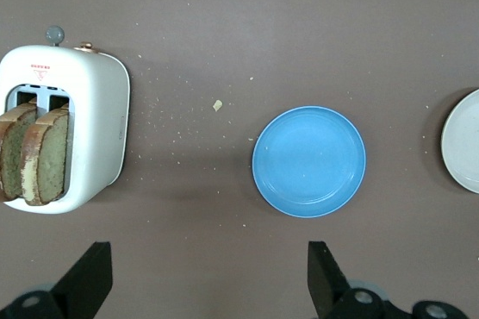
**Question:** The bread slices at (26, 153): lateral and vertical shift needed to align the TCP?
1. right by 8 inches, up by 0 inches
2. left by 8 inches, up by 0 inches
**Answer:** 2

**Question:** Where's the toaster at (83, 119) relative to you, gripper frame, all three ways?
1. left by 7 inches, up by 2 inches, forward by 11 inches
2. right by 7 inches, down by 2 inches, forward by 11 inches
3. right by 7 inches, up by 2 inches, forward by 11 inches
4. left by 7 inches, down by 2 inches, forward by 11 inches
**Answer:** 1

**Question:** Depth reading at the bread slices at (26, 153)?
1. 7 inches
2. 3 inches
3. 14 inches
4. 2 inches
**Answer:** 3

